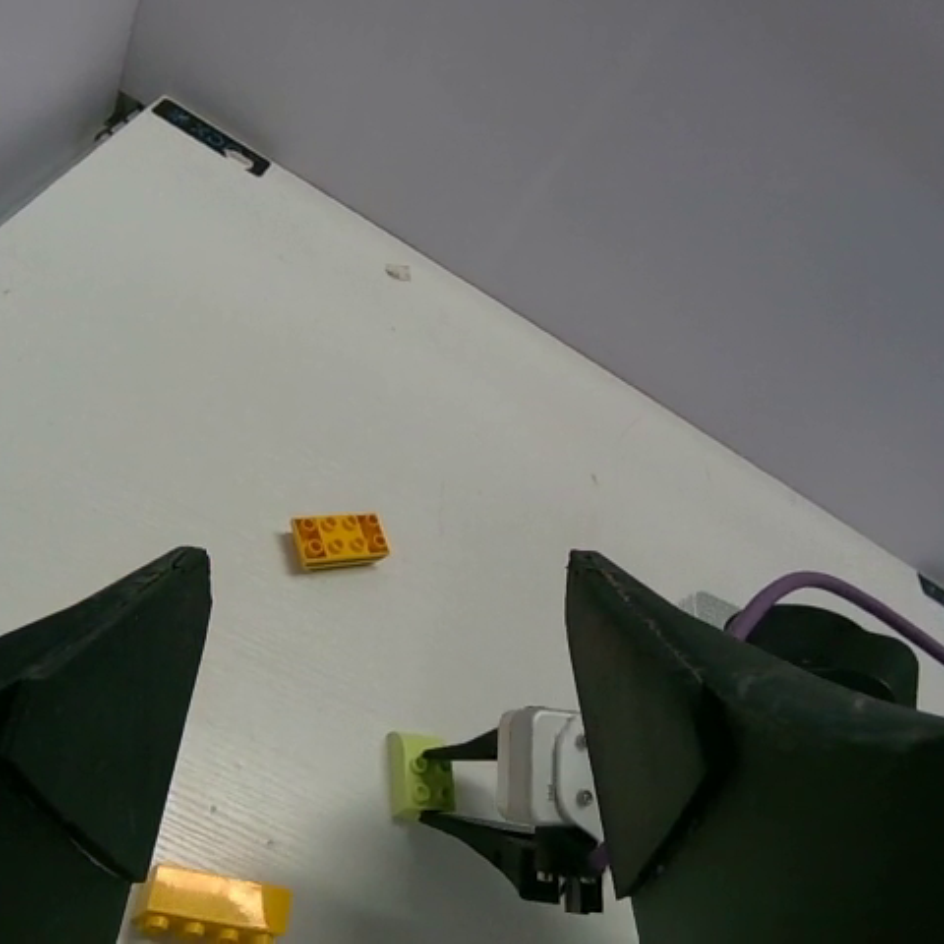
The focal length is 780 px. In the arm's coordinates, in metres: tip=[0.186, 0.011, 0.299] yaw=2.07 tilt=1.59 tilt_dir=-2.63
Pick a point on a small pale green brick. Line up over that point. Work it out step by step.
Small pale green brick: pixel (419, 781)
Going straight down, the gripper lands at: (74, 887)
Error right in the image ≈ 0.168 m
Error up in the image ≈ 0.072 m
Image right, in the arm's axes = (cos(yaw), sin(yaw)) = (cos(2.07), sin(2.07)) = (-0.479, 0.878)
Image up, in the arm's axes = (-sin(yaw), cos(yaw)) = (-0.878, -0.479)
Move = error right * image right + error up * image up = 0.168 * (-0.479, 0.878) + 0.072 * (-0.878, -0.479) = (-0.144, 0.113) m
New position = tip + move = (0.186, 0.011) + (-0.144, 0.113) = (0.042, 0.124) m
Length of the move = sqrt((-0.144)^2 + 0.113^2) = 0.183 m
Already lined up (within 0.02 m)? 0.183 >= 0.02, so no
